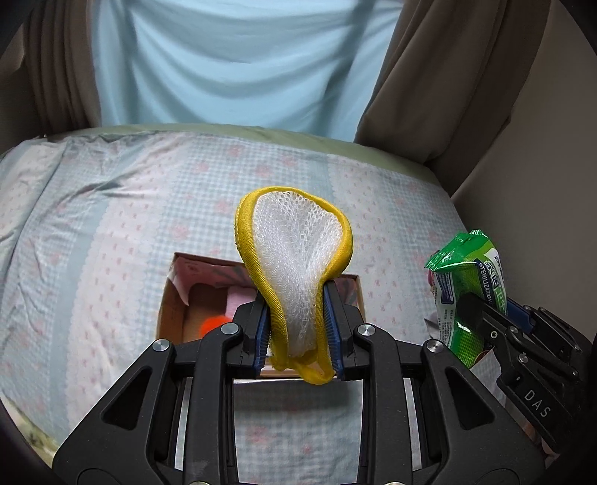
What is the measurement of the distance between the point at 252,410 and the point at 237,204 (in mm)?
451

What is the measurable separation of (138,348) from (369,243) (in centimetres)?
57.6

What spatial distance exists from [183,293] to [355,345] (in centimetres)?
36.4

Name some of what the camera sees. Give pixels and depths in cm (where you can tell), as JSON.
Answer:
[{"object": "pack", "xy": [466, 284], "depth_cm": 12.4}, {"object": "yellow-rimmed white mesh sponge", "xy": [299, 246]}, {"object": "cardboard box", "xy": [170, 299], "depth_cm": 30.6}]

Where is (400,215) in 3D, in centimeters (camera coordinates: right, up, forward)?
(31.1, 4.0, 65.5)

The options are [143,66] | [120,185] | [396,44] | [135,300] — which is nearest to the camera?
[135,300]

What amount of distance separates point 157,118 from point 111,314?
36.76 inches

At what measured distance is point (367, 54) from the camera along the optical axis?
0.704 metres

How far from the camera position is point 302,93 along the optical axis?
0.862m

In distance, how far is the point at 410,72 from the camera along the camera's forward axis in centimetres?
58.0

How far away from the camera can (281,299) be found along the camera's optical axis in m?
0.099

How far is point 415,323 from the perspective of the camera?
0.463 meters

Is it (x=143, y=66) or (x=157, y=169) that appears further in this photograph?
(x=143, y=66)

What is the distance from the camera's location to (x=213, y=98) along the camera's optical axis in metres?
0.828

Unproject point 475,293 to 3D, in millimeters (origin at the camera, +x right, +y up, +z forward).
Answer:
(120, -44, 118)

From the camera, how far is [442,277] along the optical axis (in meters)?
0.144

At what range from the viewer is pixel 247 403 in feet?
0.998

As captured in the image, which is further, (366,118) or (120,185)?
(366,118)
